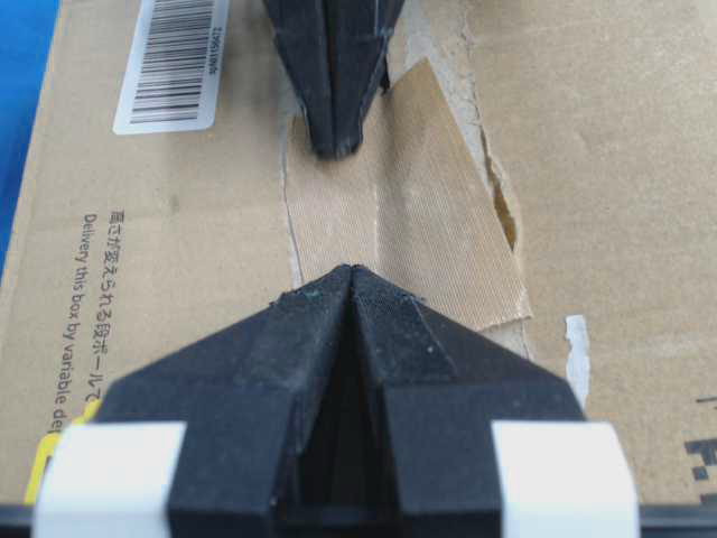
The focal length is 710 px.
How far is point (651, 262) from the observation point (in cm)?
14.8

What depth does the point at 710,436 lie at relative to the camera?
132 millimetres

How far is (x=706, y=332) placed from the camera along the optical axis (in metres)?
0.140

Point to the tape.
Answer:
(404, 213)

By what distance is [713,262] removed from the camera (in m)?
0.146

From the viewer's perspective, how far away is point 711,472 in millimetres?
130

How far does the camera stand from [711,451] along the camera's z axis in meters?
0.131
